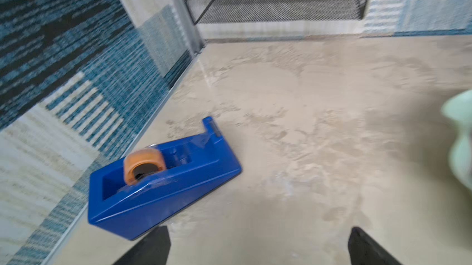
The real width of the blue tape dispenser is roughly 82 millimeters.
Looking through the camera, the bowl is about 198 millimeters away.
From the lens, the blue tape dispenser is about 190 millimeters away.
